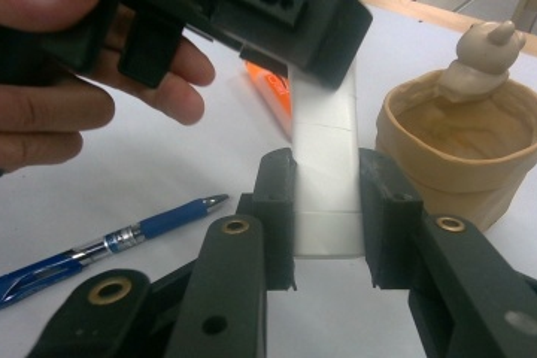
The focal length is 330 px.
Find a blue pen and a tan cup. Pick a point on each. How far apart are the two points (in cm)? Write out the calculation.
Blue pen: at (8, 288), depth ≈ 16.5 cm
Tan cup: at (455, 164), depth ≈ 12.8 cm
Offset in the image plane ≈ 22.0 cm
Depth offset = 16.5 - 12.8 = 3.7 cm
Distance = sqrt(offset in the image plane^2 + depth offset^2) = sqrt(22.0^2 + 3.7^2) = 22.3 cm
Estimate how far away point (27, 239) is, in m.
0.194
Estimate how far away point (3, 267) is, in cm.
18.2
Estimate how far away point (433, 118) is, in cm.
18.7
